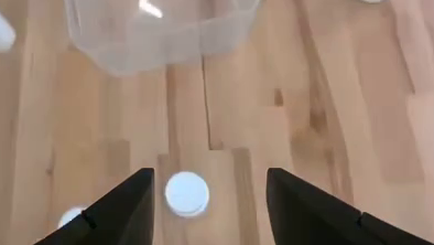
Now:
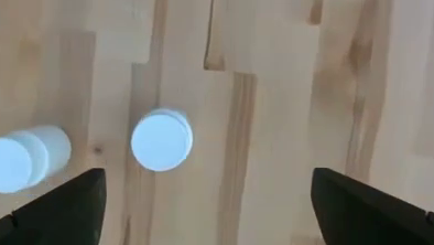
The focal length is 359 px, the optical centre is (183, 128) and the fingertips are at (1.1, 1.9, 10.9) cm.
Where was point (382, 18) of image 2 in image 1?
[325, 92]
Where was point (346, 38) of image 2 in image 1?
[305, 111]
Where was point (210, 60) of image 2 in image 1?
[213, 143]
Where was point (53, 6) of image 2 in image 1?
[99, 128]
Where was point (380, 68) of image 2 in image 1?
[336, 125]
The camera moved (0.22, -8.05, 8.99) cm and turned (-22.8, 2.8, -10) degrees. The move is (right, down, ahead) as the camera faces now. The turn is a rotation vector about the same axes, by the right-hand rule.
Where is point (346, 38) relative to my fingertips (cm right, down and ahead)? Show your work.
In image 1: (305, 111)
Lens distortion: small
Without the rotation = (305, 111) rotated by (22.8, -2.8, 10) degrees = (310, -18)
Parallax in y = -18 − 38 = -56 px
Pixels from centre = -18 − 128 = -146 px
Depth = (focal length × move down − pixels from centre × move ahead) / parallax = (359 × (-8.05) − (-146) × 8.99) / (-56) = (-2889.95 − (-1312.54)) / (-56) = -1577.41 / (-56) = 28.2 cm
Right of the camera = (x − centre x) × depth / focal length = (346 − 183) × 28.2 / 359 = 12.8 cm
Down from the camera = (y − centre y) × depth / focal length = (38 − 128) × 28.2 / 359 = -7.1 cm
Offset = (right, down, depth) − fingertips = (12.8, -7.1, 28.2) − (1.1, 1.9, 10.9) = (11.7, -9.0, 17.3) cm
Would closing now pinch that exact spot? no
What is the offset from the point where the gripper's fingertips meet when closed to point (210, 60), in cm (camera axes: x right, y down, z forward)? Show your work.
In image 1: (213, 143)
Lens distortion: small
Without the rotation = (213, 143) rotated by (22.8, -2.8, 10) degrees = (206, -1)
Parallax in y = -1 − 60 = -61 px
Pixels from centre = -1 − 128 = -129 px
Depth = (focal length × move down − pixels from centre × move ahead) / parallax = (359 × (-8.05) − (-129) × 8.99) / (-61) = (-2889.95 − (-1159.71)) / (-61) = -1730.24 / (-61) = 28.4 cm
Right of the camera = (x − centre x) × depth / focal length = (210 − 183) × 28.4 / 359 = 2.1 cm
Down from the camera = (y − centre y) × depth / focal length = (60 − 128) × 28.4 / 359 = -5.4 cm
Offset = (right, down, depth) − fingertips = (2.1, -5.4, 28.4) − (1.1, 1.9, 10.9) = (1.0, -7.3, 17.5) cm
Would closing now pinch that exact spot? no
